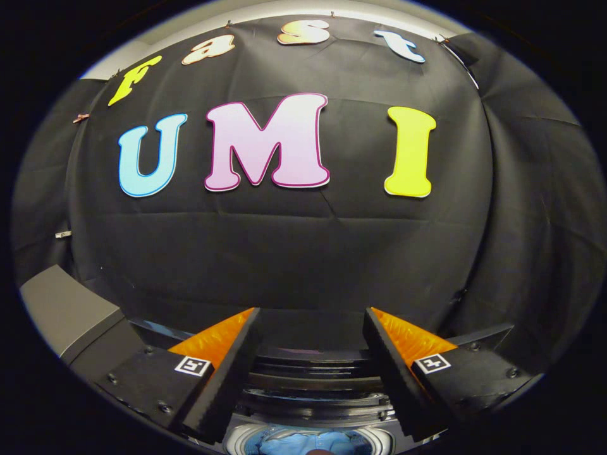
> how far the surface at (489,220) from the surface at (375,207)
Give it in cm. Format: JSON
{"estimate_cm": 43.4}
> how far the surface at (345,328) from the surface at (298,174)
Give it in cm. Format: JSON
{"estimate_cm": 59.3}
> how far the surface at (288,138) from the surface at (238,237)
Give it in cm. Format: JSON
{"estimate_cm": 34.1}
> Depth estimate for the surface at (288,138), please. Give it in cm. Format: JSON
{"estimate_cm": 50.0}
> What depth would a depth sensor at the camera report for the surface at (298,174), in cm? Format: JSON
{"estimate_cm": 52.4}
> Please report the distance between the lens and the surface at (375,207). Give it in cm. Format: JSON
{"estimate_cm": 53.1}
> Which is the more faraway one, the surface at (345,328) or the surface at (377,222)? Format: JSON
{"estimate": "surface at (345,328)"}
